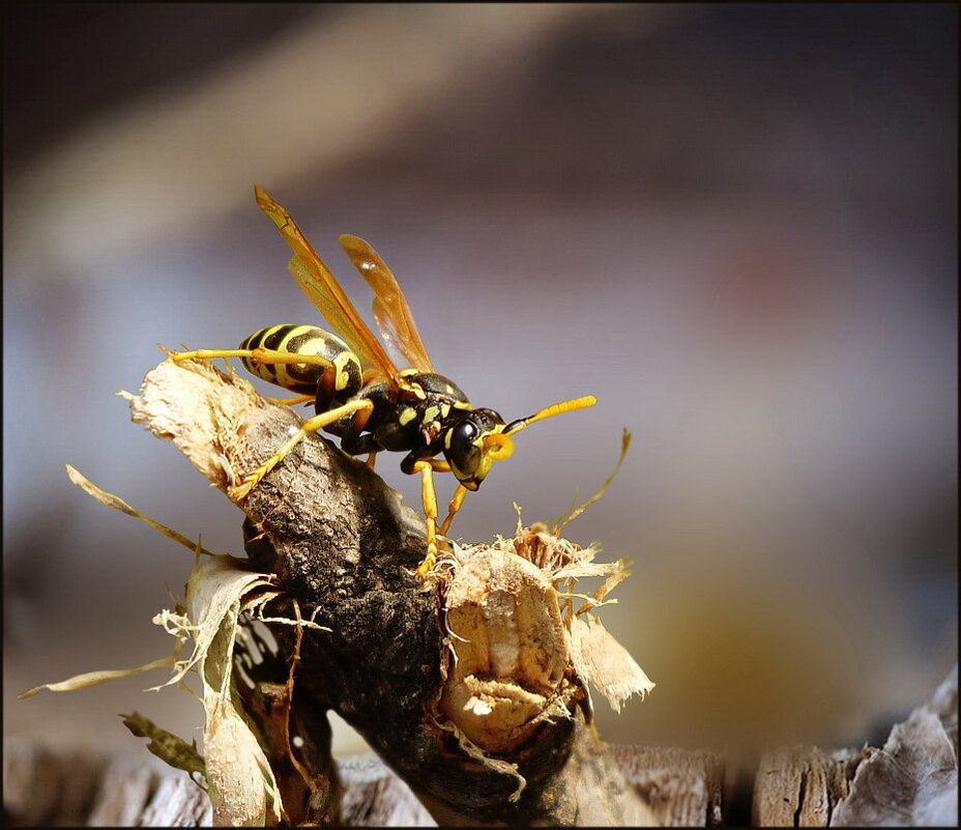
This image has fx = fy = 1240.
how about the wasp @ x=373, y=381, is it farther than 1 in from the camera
Yes

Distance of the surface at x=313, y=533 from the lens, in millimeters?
That's 66 mm.

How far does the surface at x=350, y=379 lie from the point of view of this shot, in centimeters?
Its depth is about 7.1 cm.

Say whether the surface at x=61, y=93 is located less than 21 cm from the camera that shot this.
Yes

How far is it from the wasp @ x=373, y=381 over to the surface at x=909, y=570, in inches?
Looks like 1.8 in.

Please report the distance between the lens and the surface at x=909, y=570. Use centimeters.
Its depth is about 9.3 cm.

